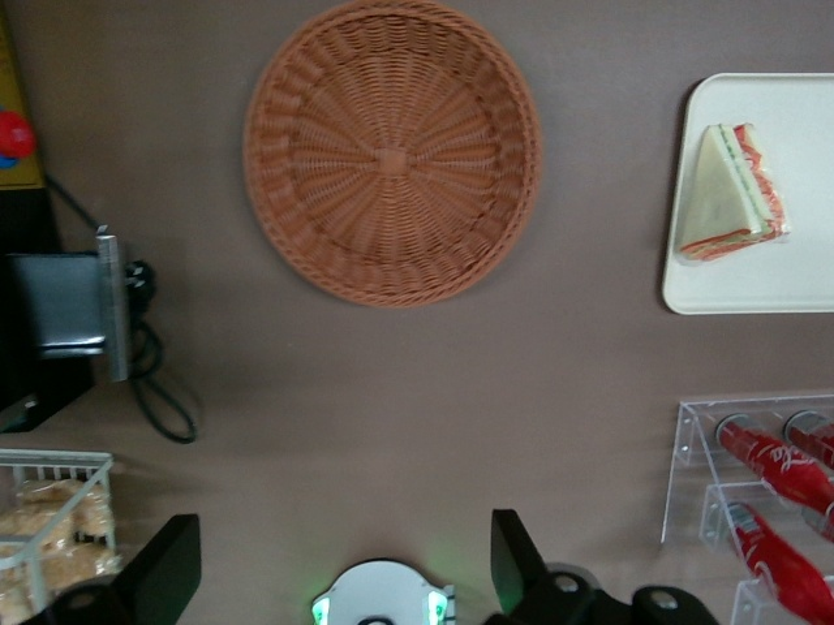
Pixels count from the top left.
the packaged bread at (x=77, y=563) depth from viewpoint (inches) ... 23.9
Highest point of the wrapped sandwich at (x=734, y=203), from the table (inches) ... 4.1
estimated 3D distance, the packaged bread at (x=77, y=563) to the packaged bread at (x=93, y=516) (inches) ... 2.1
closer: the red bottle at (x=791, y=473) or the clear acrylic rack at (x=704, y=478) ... red bottle
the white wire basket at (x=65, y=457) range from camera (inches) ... 24.8
